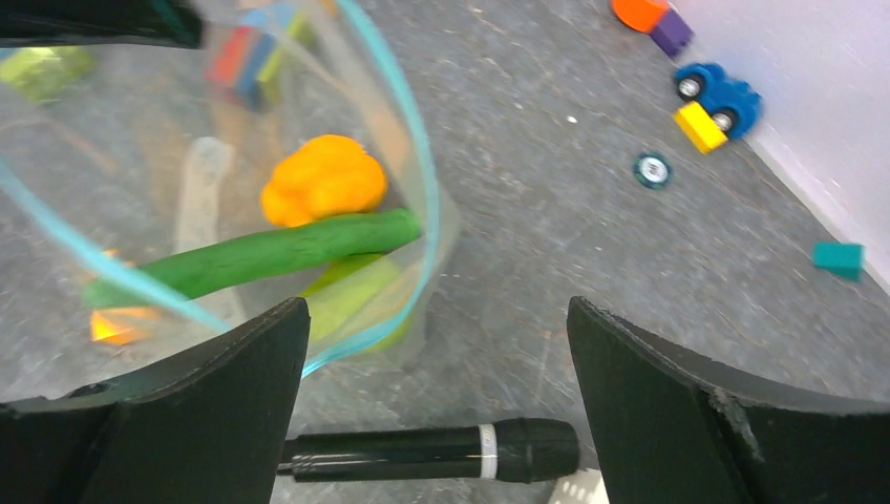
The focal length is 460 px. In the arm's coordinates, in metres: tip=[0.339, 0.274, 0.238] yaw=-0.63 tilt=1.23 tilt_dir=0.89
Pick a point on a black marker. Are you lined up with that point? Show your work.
Black marker: at (521, 450)
Where the gripper would land if lowered vertically: (401, 368)
Gap right in the picture ≈ 0.082 m
Gap up in the picture ≈ -0.059 m
Picture right, in the arm's axes = (cos(yaw), sin(yaw)) = (cos(-0.63), sin(-0.63)) = (0.808, -0.589)
Picture up, in the arm's axes = (-sin(yaw), cos(yaw)) = (0.589, 0.808)
Move = gap right * picture right + gap up * picture up = 0.082 * (0.808, -0.589) + (-0.059) * (0.589, 0.808) = (0.032, -0.096) m
Target = tip + move = (0.339, 0.274) + (0.032, -0.096) = (0.371, 0.178) m
Length of the move = sqrt(0.032^2 + (-0.096)^2) = 0.101 m
Lined up (within 0.02 m)? 0.101 >= 0.02, so no
